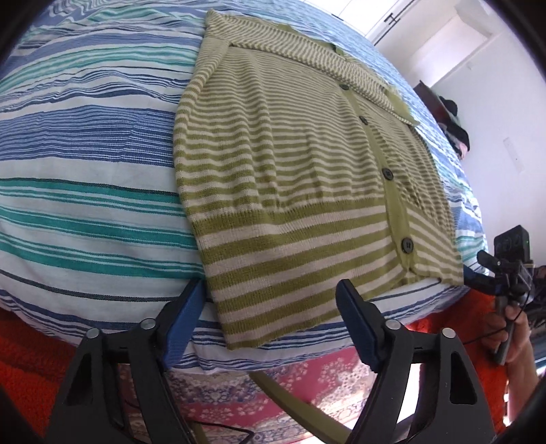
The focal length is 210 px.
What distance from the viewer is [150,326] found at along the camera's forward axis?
0.063 metres

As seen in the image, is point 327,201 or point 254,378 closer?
point 327,201

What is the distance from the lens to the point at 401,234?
6.70 inches

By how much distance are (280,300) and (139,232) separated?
8.3cm

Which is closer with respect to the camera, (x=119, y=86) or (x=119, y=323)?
(x=119, y=323)

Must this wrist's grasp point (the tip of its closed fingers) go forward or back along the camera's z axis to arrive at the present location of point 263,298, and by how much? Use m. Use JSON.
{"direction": "back", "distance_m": 0.024}

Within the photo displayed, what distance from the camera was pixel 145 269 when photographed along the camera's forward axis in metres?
0.087

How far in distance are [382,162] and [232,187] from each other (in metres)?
0.172

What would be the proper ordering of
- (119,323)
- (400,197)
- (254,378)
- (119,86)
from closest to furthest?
(119,323) < (119,86) < (400,197) < (254,378)

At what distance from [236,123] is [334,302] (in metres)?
0.137

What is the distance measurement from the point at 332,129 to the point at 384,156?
80mm

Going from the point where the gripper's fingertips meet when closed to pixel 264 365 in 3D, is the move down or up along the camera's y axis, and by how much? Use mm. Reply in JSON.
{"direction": "down", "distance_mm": 52}

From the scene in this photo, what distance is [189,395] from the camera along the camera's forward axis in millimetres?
391

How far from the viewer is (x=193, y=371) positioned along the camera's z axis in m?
0.088

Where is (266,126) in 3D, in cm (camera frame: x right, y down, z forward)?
(-0.3, -7.2, 14.0)

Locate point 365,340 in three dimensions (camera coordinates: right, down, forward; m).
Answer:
(0.039, 0.046, 0.069)

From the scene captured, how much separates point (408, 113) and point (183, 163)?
48.1 centimetres

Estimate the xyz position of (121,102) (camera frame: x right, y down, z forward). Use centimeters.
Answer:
(-10.8, -8.9, 10.5)

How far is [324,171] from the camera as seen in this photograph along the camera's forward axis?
0.153m

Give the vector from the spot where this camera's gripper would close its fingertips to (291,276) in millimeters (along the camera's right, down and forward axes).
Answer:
(12, -6, -14)

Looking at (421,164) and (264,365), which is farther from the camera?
(421,164)

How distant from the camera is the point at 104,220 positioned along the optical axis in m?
0.082

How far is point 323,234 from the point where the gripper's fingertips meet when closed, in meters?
0.046

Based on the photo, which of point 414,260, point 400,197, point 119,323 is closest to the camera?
point 119,323

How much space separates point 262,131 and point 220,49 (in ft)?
0.520

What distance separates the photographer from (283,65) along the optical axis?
0.216 m

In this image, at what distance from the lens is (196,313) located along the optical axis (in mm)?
85
